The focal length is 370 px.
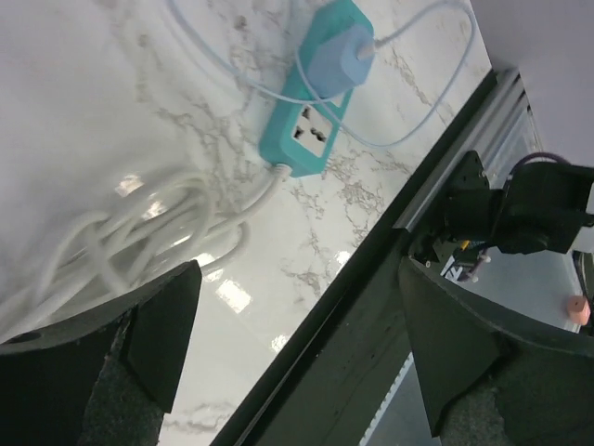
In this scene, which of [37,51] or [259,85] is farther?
[259,85]

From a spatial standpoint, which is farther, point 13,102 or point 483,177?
point 483,177

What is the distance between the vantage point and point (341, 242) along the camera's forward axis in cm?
35.9

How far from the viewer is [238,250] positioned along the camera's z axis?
0.287 meters

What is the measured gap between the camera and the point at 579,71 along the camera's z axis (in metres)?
0.540

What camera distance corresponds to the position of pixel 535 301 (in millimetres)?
644

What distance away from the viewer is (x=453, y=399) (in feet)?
0.318

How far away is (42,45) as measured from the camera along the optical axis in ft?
0.688

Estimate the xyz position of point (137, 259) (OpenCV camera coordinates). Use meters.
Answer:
(-0.110, 0.024, 0.243)

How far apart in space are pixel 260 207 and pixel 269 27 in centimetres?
15.1

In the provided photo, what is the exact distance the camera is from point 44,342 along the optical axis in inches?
2.76

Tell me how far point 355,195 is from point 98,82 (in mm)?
238

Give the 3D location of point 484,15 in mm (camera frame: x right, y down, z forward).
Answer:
(280, -322, 555)

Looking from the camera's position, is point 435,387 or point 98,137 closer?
point 435,387

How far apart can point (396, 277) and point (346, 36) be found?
0.254m

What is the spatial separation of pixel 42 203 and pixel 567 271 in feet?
2.893

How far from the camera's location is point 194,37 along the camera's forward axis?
26.4 cm
